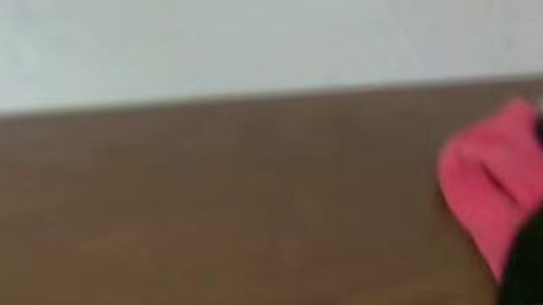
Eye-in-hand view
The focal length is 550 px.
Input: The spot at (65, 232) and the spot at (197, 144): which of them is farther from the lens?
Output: the spot at (197, 144)
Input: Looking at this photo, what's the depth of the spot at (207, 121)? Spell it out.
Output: fifty-eight centimetres
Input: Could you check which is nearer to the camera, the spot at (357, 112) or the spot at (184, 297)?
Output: the spot at (184, 297)
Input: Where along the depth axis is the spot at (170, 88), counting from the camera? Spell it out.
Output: sixty-one centimetres
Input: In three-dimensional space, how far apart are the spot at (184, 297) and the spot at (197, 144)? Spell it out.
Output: twenty-one centimetres
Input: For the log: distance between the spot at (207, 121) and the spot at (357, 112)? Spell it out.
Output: sixteen centimetres
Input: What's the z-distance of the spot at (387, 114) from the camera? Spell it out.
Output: fifty-seven centimetres
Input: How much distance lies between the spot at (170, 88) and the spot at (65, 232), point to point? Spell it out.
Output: twenty-four centimetres
